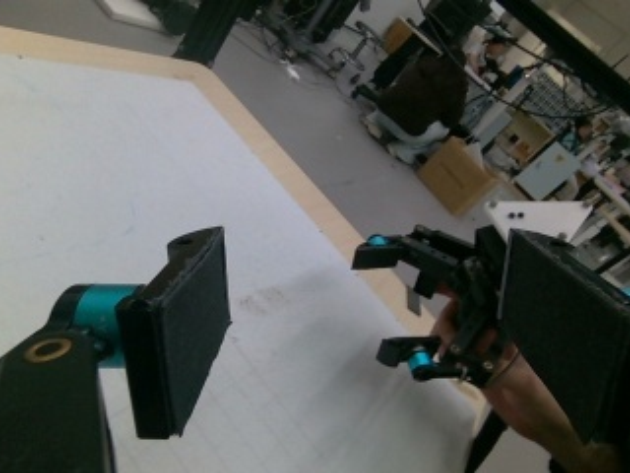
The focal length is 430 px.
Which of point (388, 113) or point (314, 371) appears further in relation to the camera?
point (388, 113)

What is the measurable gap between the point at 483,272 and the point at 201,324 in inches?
10.68

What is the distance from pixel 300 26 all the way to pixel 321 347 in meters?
3.66

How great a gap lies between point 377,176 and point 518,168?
3.07 m

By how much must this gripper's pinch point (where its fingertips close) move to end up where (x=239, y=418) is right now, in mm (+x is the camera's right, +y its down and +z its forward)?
(-59, 106, 154)

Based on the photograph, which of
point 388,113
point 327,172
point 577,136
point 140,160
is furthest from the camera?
point 577,136

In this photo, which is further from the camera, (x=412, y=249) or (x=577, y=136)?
(x=577, y=136)

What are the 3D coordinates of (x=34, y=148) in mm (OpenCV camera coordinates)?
(-204, -64, 312)

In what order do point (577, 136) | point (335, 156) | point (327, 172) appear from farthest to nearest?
point (577, 136), point (335, 156), point (327, 172)

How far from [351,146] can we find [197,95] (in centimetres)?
218.3

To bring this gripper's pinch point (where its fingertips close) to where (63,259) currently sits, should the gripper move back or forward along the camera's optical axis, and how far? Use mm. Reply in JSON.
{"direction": "forward", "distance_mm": 154}

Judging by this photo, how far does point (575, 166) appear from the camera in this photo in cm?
457.8

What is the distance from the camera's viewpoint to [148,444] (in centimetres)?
22.6

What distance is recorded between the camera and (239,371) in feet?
0.95

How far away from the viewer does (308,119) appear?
2.54m

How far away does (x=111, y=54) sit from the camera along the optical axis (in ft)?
1.58

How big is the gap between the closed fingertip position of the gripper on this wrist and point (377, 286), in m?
0.38

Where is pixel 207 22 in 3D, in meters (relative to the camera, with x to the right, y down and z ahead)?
(-0.318, -0.635, 1.270)

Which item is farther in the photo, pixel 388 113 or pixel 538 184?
pixel 538 184

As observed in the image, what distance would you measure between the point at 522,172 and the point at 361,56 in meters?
2.35

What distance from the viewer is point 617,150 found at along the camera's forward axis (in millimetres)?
4342

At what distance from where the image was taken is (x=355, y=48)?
3.98m

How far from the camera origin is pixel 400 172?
9.441 ft

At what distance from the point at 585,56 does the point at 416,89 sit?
6.061ft

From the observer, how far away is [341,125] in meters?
2.83

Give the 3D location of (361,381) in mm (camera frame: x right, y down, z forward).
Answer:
(39, 121, 358)

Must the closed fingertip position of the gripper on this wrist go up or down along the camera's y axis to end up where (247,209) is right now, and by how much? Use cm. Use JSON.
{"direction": "up", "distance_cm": 3.4}
